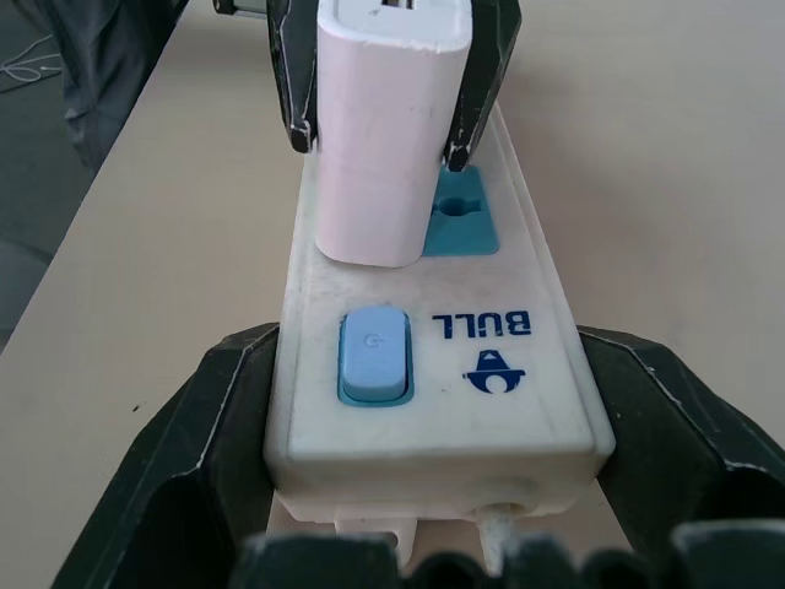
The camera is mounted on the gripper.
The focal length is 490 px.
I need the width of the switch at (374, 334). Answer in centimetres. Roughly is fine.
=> about 1 cm
